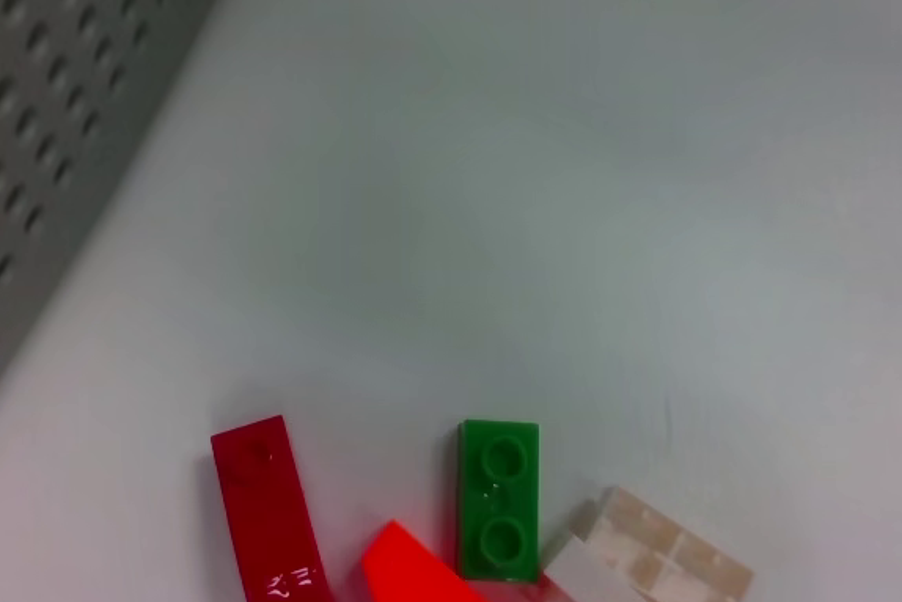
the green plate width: 1.6 centimeters
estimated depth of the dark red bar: 18.4 centimeters
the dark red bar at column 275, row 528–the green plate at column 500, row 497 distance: 4.4 centimeters
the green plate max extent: 3.0 centimeters
